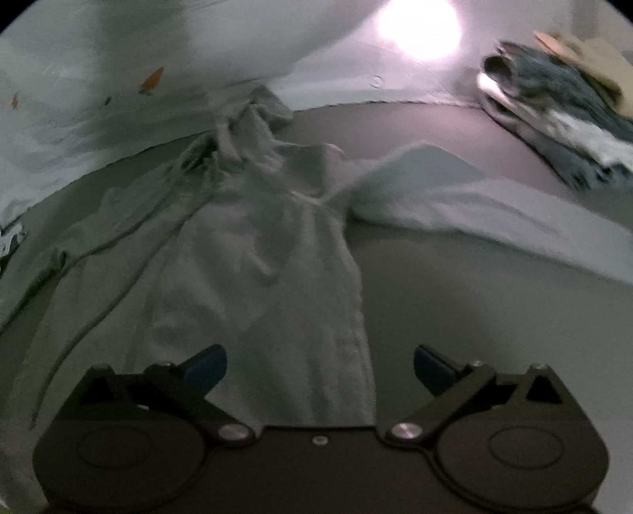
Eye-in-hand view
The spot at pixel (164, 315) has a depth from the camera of 23.3 centimetres.
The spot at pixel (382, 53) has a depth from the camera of 41.6 centimetres.
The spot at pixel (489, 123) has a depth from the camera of 40.4 centimetres.
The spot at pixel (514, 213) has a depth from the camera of 25.1 centimetres.
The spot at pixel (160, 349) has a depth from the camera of 21.3 centimetres.
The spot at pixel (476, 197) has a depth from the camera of 27.1 centimetres.
